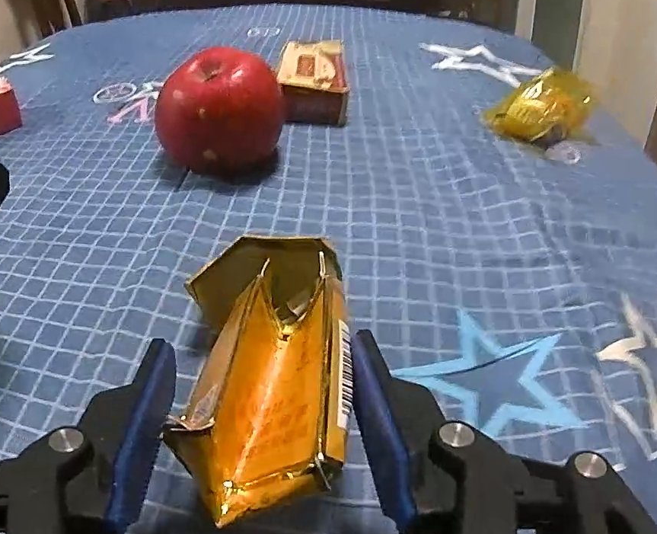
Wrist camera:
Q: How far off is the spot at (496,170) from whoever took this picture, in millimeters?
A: Roughly 295 millimeters
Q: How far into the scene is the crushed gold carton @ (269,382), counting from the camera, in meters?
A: Roughly 0.124 meters
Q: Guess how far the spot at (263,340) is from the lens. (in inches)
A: Roughly 5.3 inches
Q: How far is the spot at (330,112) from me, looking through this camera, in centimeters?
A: Roughly 32.6 centimeters
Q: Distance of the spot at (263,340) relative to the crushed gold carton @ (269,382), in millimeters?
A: Roughly 15 millimeters
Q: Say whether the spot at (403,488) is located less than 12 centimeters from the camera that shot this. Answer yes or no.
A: Yes
